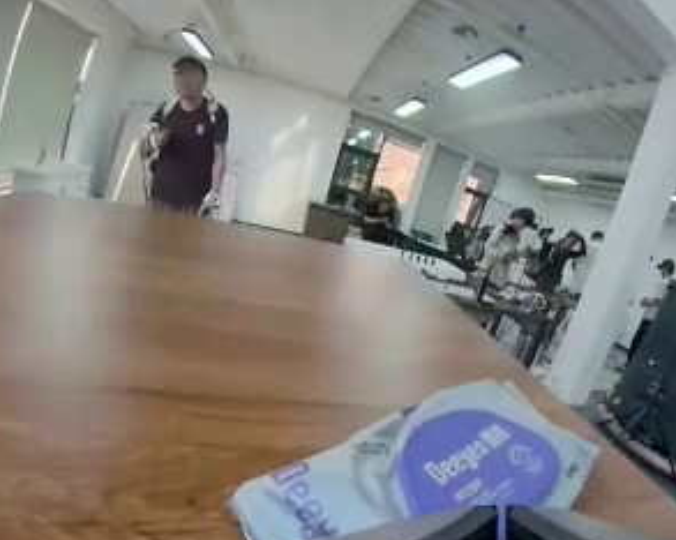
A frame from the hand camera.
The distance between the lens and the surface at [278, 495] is 13.4 centimeters.
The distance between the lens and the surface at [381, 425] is 19.0 centimeters.
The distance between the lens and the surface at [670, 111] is 136.5 centimeters.
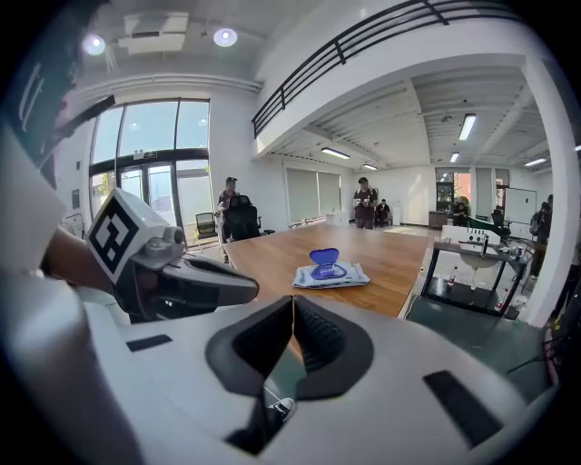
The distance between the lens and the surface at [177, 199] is 299.1 centimeters.
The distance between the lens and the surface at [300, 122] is 196.4 centimeters.
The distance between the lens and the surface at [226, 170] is 344.1 centimeters.
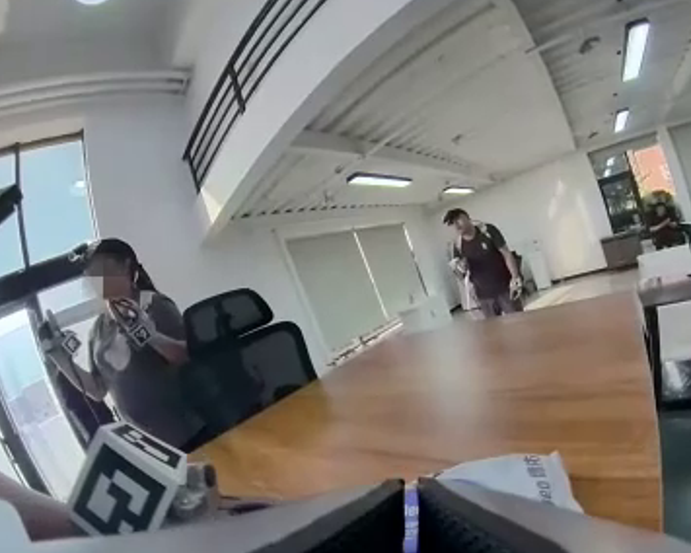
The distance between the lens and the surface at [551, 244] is 498.6 centimeters.
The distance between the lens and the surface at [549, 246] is 501.6 centimeters.
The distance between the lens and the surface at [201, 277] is 379.0 centimeters.
